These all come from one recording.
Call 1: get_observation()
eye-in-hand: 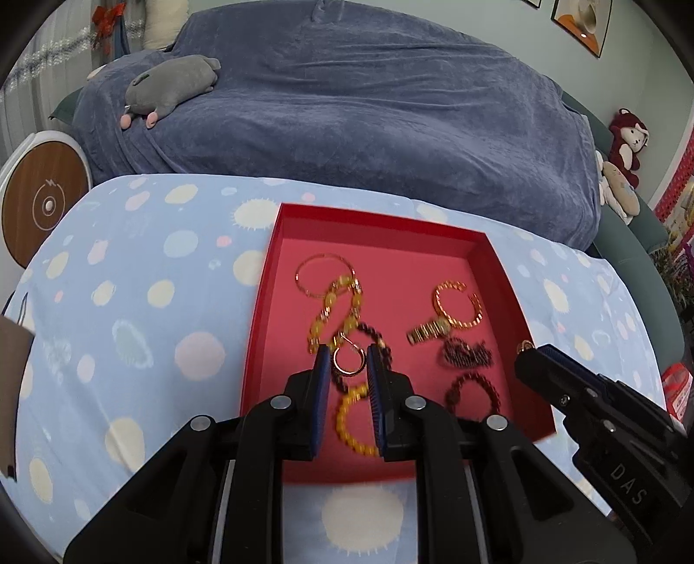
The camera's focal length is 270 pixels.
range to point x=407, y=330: 24.7 centimeters.
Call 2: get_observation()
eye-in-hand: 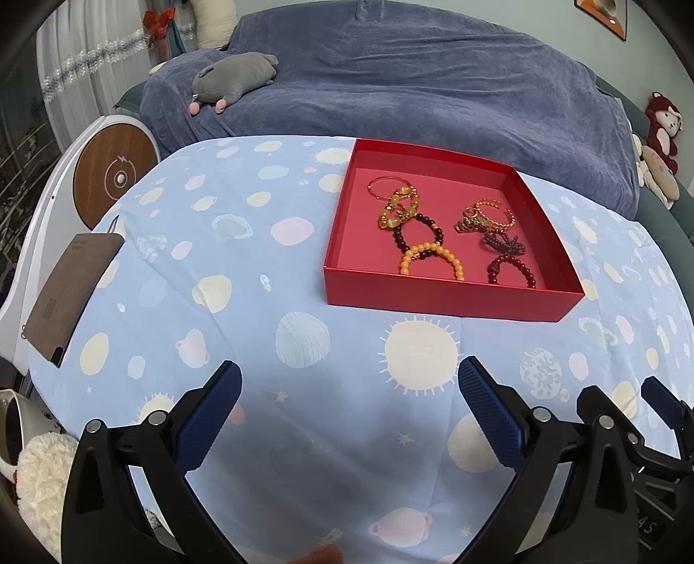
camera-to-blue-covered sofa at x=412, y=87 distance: 87.9 centimeters.
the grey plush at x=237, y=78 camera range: 77.2 centimeters.
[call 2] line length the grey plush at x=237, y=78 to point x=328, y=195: 93.2 centimeters.
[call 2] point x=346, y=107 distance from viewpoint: 75.1 centimeters.
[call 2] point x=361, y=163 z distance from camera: 35.8 centimeters.
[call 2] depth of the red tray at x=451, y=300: 20.3 centimeters.
